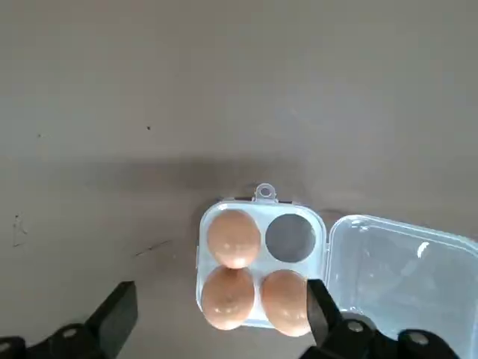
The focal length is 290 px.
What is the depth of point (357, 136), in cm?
25.6
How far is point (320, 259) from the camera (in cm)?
23.6
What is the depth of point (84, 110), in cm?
26.5
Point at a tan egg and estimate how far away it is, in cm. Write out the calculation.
Position in the image: (233, 232)
Edge pixels: (234, 210), (234, 268)
Size in pixels = 268 - 210 = 58 px
Real size: about 4.4 cm
Distance from the camera = focal length * real size / size in pixels = 290 * 4.4 / 58 = 22.0 cm
